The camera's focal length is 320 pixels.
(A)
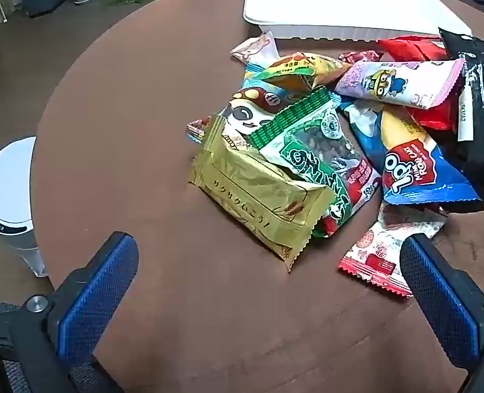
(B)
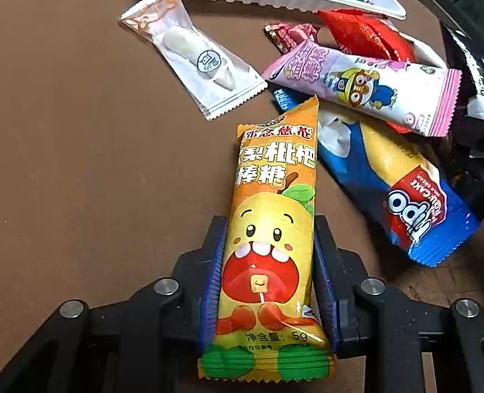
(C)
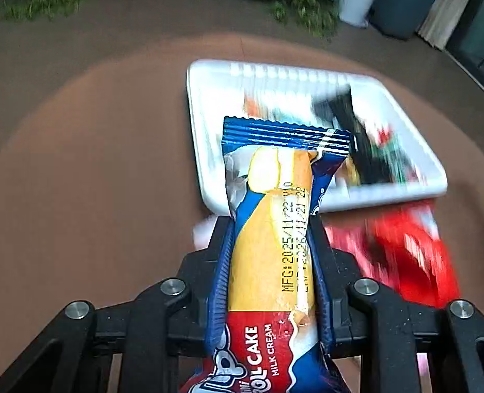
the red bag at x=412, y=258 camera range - 10.0 in
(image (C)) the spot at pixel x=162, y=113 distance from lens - 13.8 in
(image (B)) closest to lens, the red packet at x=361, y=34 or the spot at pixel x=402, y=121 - the spot at pixel x=402, y=121
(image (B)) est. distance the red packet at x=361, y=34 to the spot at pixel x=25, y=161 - 8.5 in
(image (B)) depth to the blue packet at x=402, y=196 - 5.4 in
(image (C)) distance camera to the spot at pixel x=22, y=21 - 47.0 in
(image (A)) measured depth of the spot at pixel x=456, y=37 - 8.0 in
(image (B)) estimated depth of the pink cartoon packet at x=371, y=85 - 5.5 in
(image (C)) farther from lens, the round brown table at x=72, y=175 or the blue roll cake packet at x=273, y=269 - the round brown table
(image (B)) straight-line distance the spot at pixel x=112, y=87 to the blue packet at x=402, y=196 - 6.4 in
